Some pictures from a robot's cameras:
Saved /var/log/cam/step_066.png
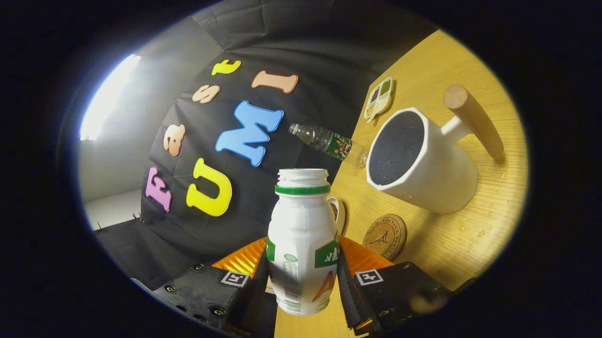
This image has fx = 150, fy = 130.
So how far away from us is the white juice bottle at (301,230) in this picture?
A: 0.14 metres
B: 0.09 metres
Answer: B: 0.09 metres
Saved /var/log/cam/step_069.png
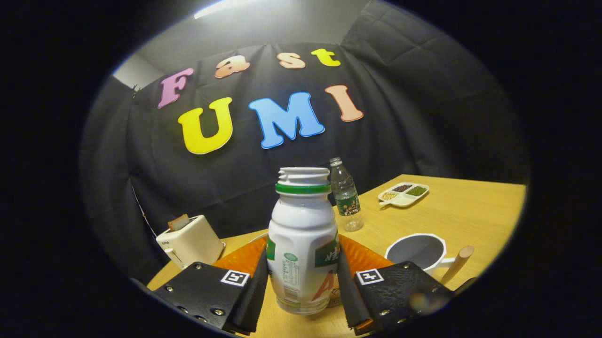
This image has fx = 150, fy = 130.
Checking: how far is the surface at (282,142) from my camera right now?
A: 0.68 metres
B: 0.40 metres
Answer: A: 0.68 metres
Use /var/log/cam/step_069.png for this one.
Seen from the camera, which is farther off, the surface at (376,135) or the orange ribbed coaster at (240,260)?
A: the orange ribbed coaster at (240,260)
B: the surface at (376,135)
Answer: B: the surface at (376,135)
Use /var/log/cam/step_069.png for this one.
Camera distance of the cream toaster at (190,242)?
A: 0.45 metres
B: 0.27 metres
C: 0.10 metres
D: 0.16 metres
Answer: B: 0.27 metres
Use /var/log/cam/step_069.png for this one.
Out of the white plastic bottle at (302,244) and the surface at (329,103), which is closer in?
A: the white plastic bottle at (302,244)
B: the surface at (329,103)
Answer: A: the white plastic bottle at (302,244)
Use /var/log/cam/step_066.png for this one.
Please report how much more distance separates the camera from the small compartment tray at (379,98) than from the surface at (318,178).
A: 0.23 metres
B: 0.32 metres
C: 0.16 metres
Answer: B: 0.32 metres
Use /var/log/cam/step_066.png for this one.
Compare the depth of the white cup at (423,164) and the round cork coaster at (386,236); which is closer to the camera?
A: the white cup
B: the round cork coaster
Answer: A: the white cup
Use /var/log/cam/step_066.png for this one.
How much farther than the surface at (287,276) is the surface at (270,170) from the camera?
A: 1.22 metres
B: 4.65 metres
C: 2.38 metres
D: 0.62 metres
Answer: D: 0.62 metres
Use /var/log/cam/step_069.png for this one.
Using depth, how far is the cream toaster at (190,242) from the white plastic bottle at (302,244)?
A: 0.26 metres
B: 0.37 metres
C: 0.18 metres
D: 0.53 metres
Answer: B: 0.37 metres
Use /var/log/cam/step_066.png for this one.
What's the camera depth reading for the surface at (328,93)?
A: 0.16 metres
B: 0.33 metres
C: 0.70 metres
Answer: C: 0.70 metres
